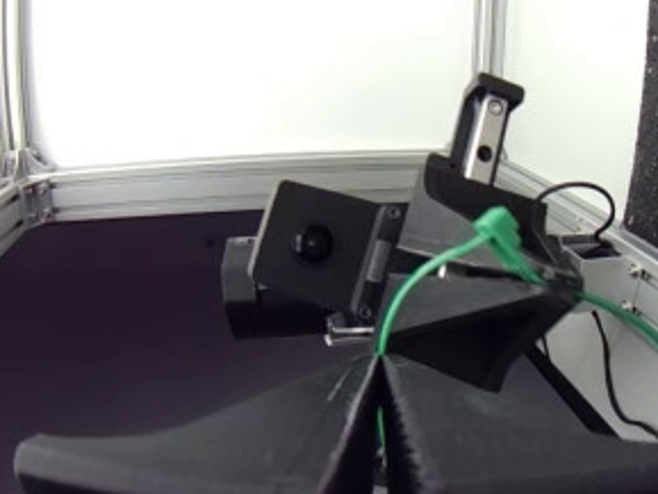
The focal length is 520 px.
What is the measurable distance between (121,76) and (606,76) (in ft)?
2.196

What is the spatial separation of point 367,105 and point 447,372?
2.207ft

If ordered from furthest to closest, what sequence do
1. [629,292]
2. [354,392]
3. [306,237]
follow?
[629,292] → [306,237] → [354,392]

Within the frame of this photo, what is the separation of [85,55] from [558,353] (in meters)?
0.819

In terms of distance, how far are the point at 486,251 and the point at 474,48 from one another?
2.403ft

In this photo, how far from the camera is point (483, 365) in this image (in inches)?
6.58

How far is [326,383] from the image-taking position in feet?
0.273

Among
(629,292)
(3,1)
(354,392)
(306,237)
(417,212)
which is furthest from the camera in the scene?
(3,1)

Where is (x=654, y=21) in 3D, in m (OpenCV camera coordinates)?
(0.305, -0.215, 0.387)

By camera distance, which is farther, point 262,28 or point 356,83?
point 356,83

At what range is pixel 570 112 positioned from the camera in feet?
1.901

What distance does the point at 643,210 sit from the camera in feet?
1.458

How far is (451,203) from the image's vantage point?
0.168m

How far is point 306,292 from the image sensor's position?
8.31 inches

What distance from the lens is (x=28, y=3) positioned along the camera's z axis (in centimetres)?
64.6

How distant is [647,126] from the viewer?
1.386 ft

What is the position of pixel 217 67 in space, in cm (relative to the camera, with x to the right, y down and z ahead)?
(-17.2, -26.8, 73.5)

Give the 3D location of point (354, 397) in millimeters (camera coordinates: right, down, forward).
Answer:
(3, 23, 76)

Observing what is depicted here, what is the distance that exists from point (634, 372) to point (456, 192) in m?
0.457

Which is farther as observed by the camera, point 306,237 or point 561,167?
point 561,167

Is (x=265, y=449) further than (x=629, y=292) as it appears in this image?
No

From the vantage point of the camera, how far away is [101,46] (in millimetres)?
695

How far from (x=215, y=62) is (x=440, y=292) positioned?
690 millimetres
